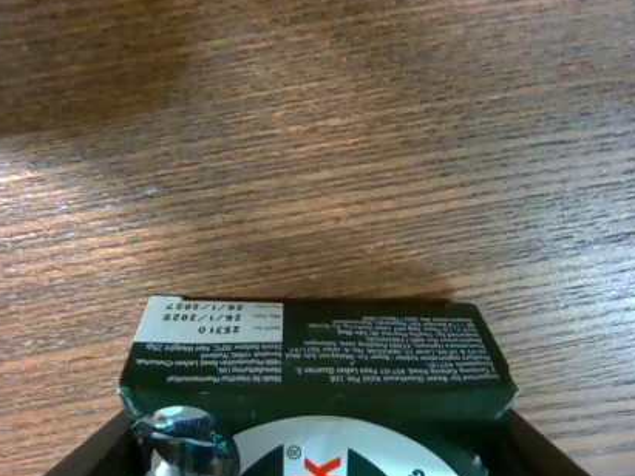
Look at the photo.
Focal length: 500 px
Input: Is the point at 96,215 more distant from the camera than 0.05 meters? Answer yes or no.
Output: yes
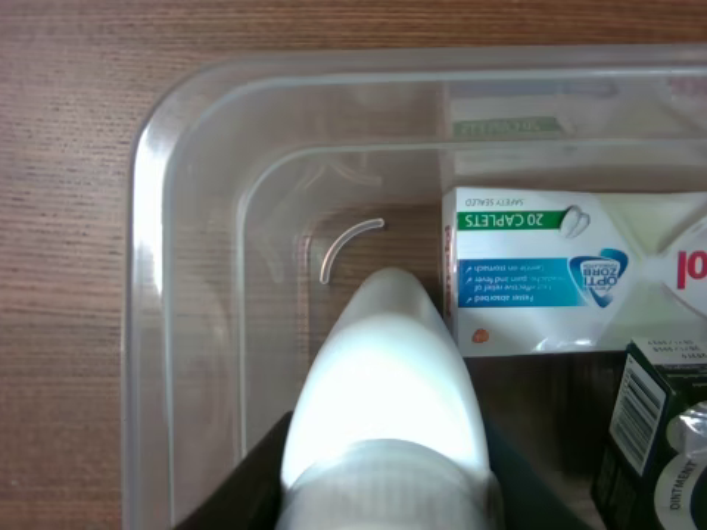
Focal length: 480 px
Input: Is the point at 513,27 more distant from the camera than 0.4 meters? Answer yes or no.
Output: no
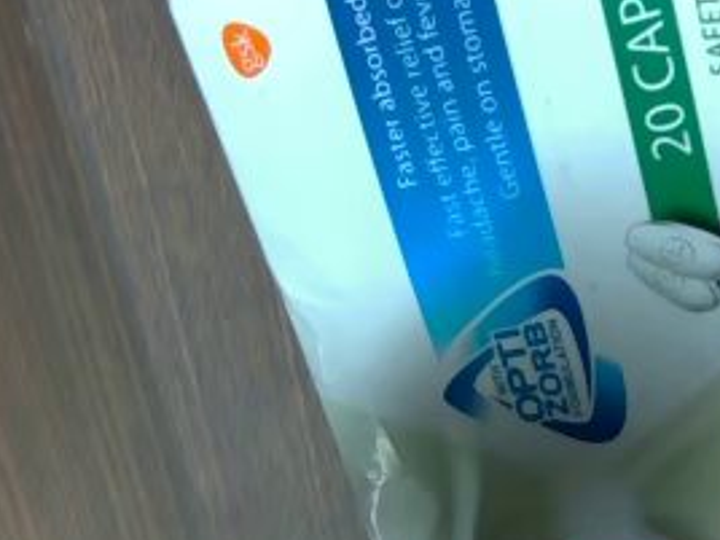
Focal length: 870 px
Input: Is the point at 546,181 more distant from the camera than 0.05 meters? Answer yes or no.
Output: yes
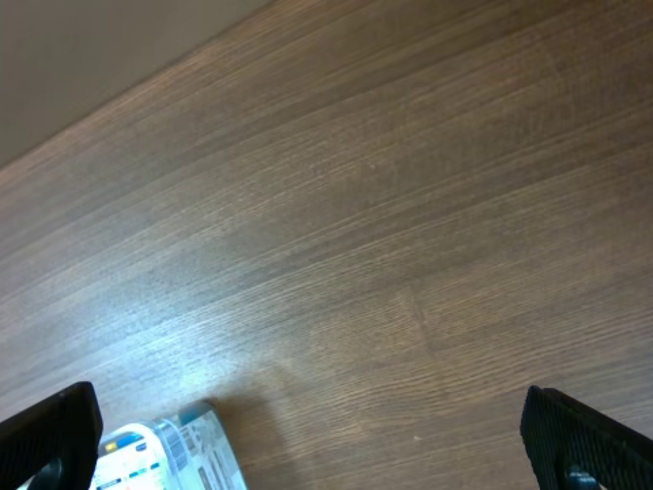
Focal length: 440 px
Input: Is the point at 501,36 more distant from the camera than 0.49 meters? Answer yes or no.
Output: no
